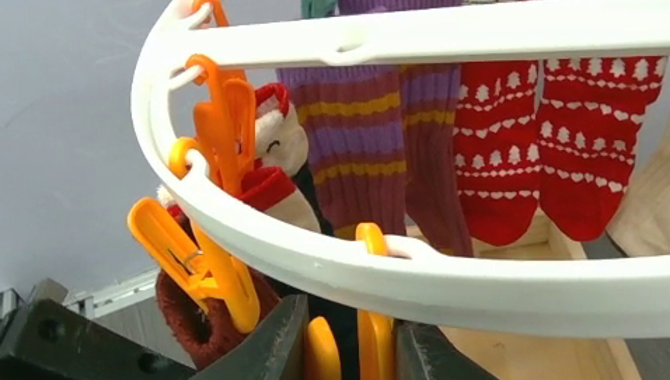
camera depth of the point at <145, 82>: 21.5 centimeters
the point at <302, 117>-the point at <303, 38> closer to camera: the point at <303, 38>
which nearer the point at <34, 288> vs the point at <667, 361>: the point at <667, 361>
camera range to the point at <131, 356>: 20.4 centimeters
